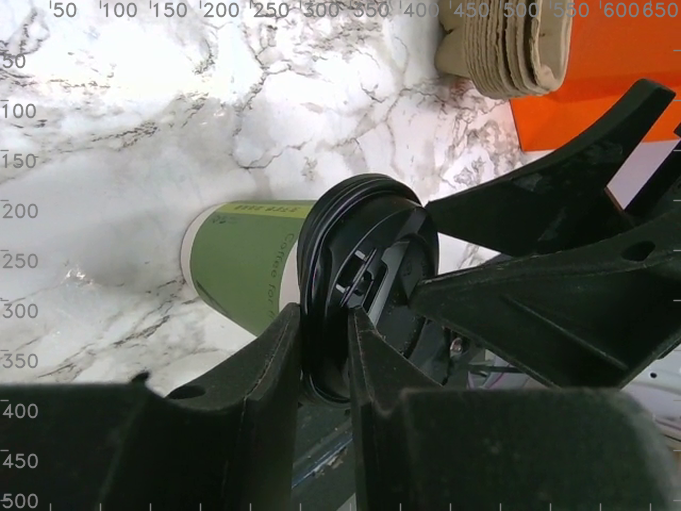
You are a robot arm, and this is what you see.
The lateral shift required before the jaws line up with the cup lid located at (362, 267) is 1.3cm right.
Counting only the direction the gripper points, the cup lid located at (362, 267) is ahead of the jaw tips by 0.8cm.
